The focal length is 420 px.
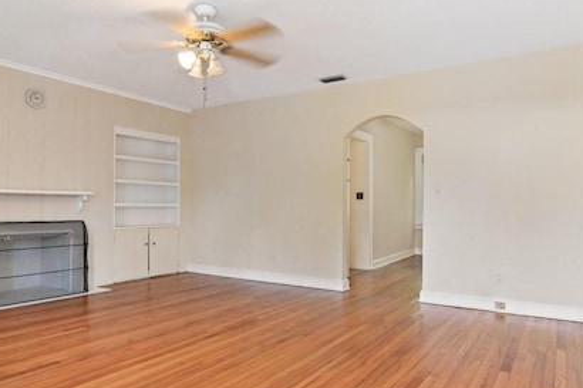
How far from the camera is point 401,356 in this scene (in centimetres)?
323

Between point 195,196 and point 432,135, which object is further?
point 195,196

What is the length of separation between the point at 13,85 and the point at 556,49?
5940 millimetres

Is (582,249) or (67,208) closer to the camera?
(582,249)

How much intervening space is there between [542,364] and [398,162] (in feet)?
19.7

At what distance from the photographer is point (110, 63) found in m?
4.82

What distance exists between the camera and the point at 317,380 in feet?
9.05

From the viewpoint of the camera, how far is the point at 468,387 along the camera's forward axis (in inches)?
106

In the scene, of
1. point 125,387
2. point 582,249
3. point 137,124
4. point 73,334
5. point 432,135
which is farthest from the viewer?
point 137,124

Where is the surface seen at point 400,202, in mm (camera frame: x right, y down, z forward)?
(2233, 185, 8890)

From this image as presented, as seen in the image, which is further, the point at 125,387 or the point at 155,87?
the point at 155,87

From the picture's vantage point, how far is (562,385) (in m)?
2.74

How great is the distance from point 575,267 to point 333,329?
2.51 metres

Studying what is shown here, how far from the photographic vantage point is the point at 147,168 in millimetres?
6621

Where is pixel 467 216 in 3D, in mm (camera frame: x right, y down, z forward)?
(1955, 260, 4838)

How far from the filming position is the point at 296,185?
6.07 meters

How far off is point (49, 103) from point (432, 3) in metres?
4.51

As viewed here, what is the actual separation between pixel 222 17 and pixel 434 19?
1.80m

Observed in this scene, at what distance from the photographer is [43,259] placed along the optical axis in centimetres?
516

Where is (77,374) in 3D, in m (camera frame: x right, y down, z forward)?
(-1.44, 1.21, 2.75)

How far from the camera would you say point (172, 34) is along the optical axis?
3969 mm

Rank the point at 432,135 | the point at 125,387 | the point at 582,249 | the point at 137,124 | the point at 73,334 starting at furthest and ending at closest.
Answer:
the point at 137,124, the point at 432,135, the point at 582,249, the point at 73,334, the point at 125,387

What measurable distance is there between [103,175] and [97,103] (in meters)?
1.00
